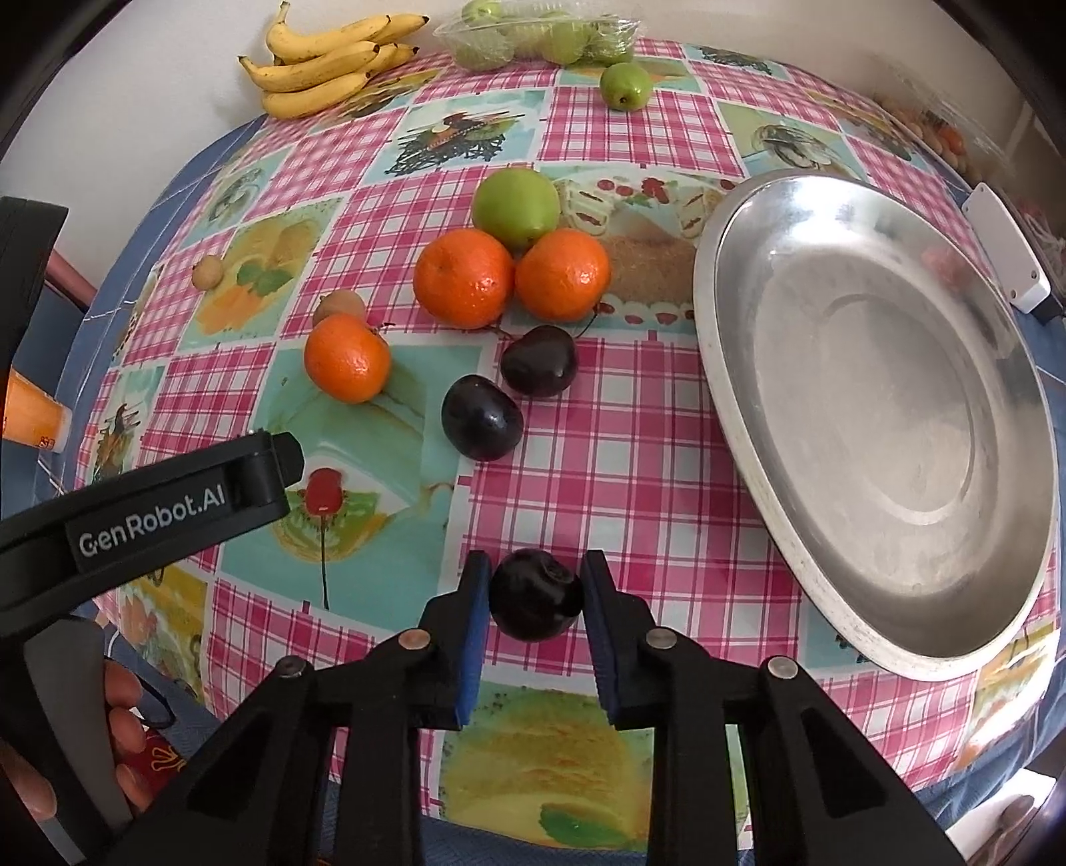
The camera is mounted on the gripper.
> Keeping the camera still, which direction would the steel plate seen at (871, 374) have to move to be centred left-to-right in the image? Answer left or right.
left
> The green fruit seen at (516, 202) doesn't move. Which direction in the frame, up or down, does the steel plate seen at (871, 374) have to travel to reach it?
up
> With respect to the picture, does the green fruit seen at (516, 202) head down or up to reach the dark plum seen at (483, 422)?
down
